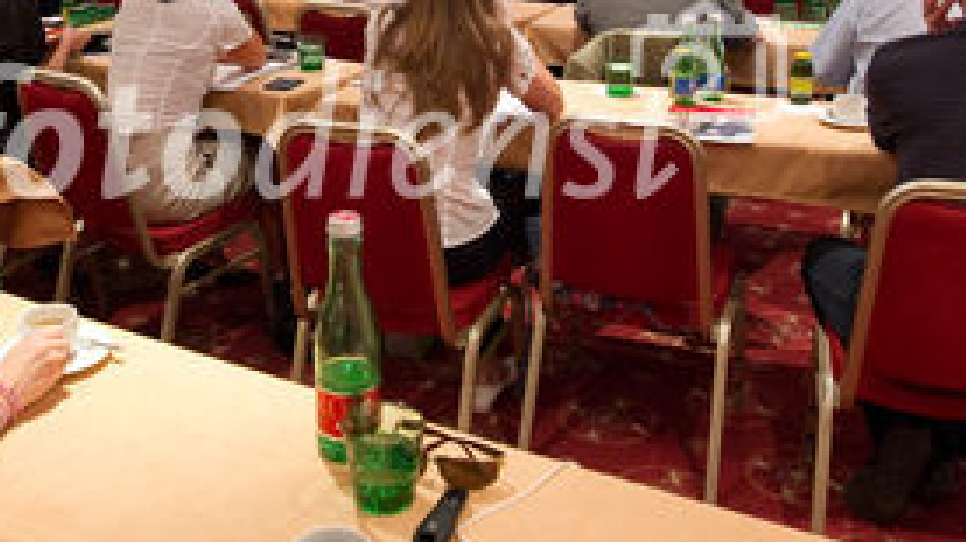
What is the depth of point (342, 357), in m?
1.553
